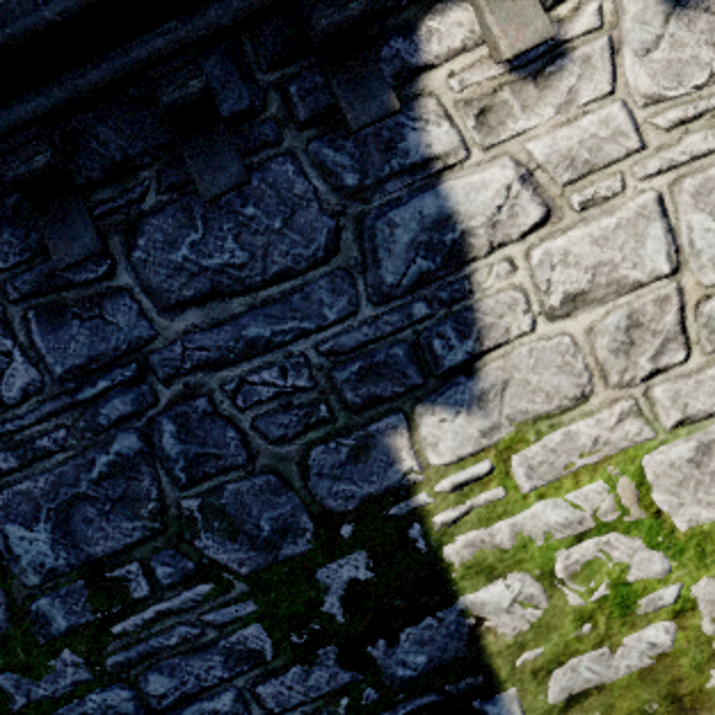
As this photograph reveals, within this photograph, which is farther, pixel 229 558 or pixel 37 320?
pixel 229 558

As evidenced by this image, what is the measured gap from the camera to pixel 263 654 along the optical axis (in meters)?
5.44

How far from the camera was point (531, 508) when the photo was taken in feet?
18.3

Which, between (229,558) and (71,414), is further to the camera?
(229,558)

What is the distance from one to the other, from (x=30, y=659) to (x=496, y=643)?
3351 millimetres

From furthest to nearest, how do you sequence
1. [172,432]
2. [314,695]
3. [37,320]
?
[314,695] > [172,432] > [37,320]

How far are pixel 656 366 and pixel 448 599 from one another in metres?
2.15

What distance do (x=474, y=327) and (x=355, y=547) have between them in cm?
174

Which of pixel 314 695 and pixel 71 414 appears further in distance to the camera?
pixel 314 695

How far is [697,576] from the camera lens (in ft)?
19.6

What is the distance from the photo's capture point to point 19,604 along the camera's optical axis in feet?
16.2

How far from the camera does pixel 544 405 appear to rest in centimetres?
538

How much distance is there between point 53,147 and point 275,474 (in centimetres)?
261

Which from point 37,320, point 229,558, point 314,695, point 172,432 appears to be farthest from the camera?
point 314,695

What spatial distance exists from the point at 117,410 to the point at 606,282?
335 cm

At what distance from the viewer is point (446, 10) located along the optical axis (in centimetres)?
454

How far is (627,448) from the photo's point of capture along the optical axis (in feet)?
18.4

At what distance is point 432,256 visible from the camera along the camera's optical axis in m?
4.93

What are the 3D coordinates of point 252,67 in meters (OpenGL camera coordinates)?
(-0.66, 1.80, -4.36)

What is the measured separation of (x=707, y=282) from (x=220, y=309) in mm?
3225

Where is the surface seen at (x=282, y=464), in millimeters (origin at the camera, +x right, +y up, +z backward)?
(-549, -722, -5086)

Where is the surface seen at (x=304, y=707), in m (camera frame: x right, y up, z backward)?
(-0.44, -2.53, -5.61)

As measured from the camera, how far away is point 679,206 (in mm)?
5208
